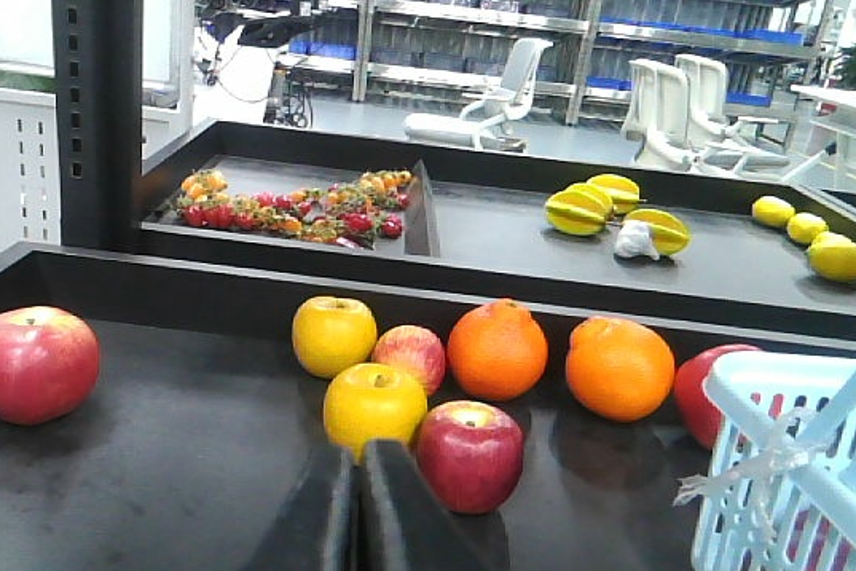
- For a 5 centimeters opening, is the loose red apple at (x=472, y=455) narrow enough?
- no
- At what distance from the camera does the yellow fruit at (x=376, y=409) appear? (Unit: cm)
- ~60.1 centimeters
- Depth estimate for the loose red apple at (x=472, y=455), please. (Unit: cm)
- ~55.9 centimeters
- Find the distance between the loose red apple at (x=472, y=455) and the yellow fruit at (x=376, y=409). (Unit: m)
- ~0.083 meters
